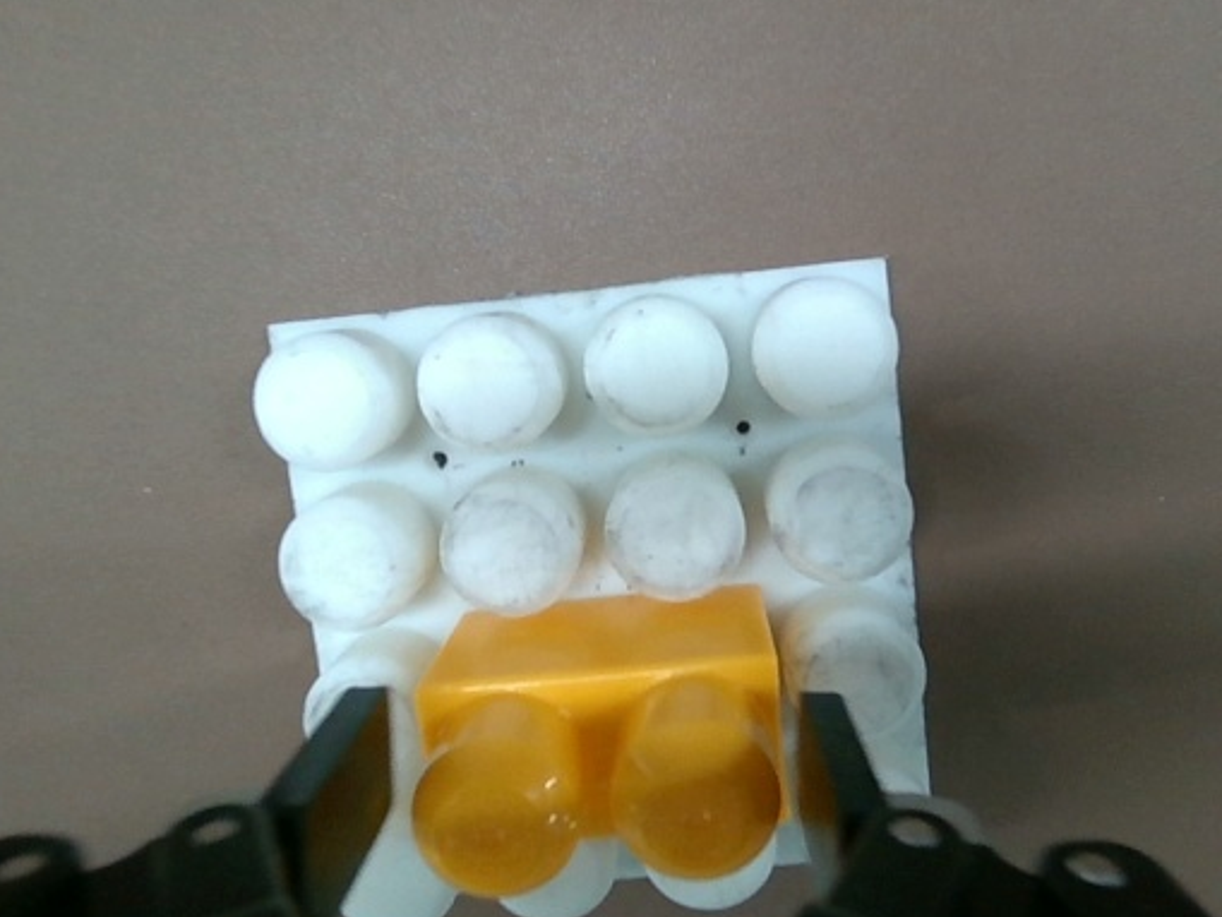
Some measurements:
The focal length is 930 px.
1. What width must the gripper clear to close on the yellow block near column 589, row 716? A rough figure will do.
approximately 2 in
